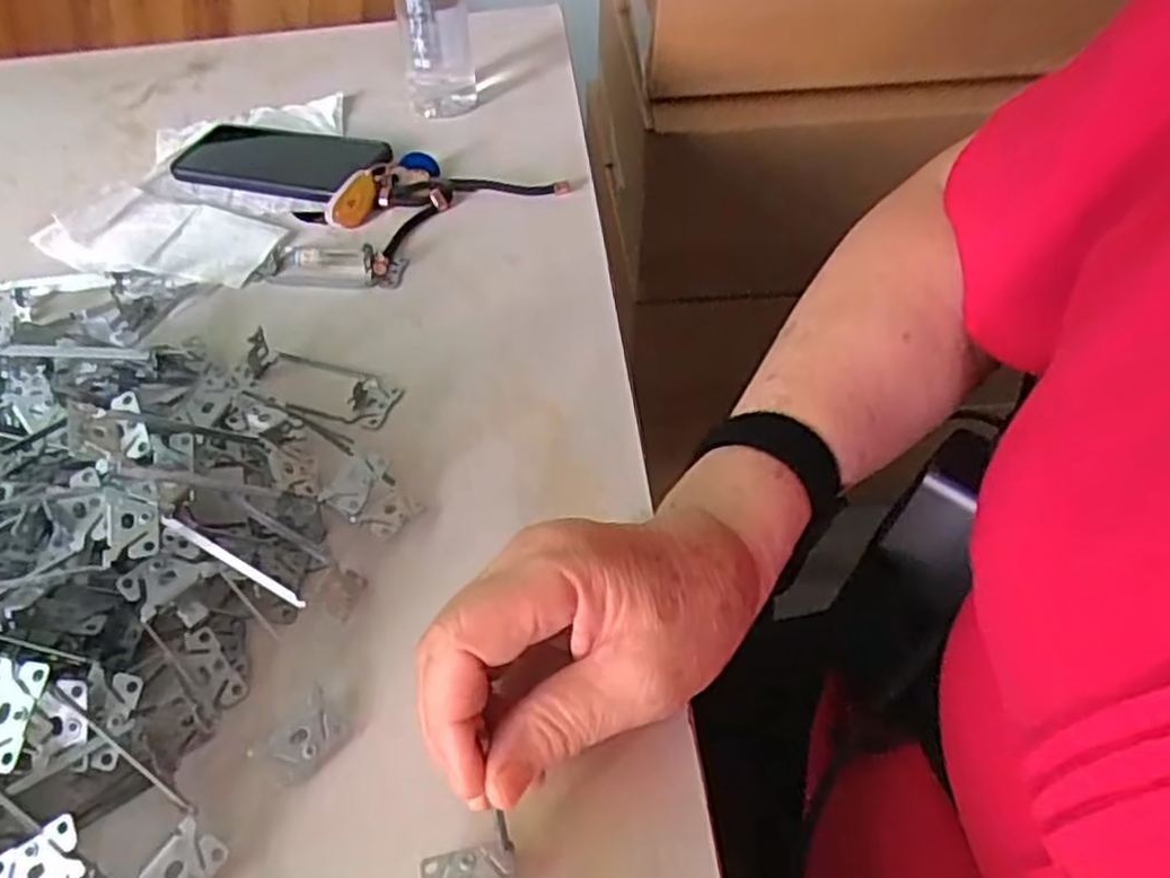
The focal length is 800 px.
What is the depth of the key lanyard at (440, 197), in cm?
56.4
